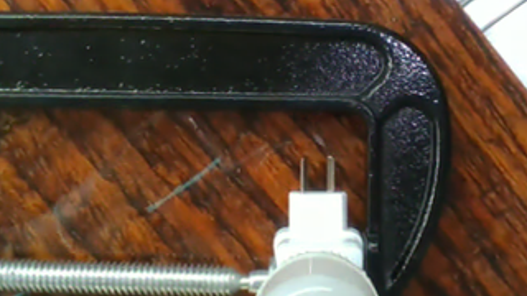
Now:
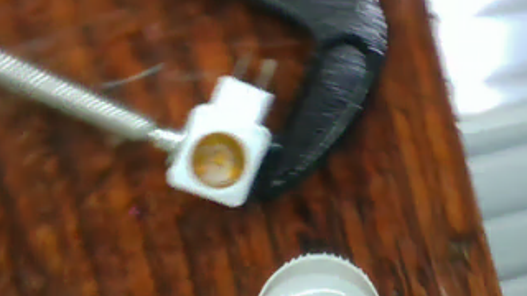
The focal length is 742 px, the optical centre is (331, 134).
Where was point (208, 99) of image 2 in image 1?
[286, 223]
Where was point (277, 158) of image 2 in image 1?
[381, 256]
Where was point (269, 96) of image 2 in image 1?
[342, 195]
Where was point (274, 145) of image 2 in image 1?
[370, 245]
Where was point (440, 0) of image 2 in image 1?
[480, 9]
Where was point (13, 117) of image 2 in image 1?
out of view
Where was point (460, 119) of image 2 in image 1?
out of view
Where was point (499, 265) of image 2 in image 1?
out of view
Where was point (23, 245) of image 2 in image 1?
out of view
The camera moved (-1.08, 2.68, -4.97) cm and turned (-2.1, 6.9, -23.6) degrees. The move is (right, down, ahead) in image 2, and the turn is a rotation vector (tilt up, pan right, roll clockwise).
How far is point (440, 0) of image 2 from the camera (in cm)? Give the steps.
In image 1: (480, 9)
Lens distortion: small
Corrected for the turn = (480, 9) rotated by (2.1, -6.9, 23.6) degrees = (434, 36)
Shift in y = 36 - 0 = 36 px
Pixels from centre = 36 - 134 = -98 px
Depth = (focal length * move down - pixels from centre * move ahead) / shift = (742 * 2.68 - (-98) * (-4.97)) / 36 = (1988.56 - 487.06) / 36 = 1501.5 / 36 = 41.7 cm
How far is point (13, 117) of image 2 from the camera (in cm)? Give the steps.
In image 1: out of view, so can't triangulate
Estimated depth: about 39.9 cm
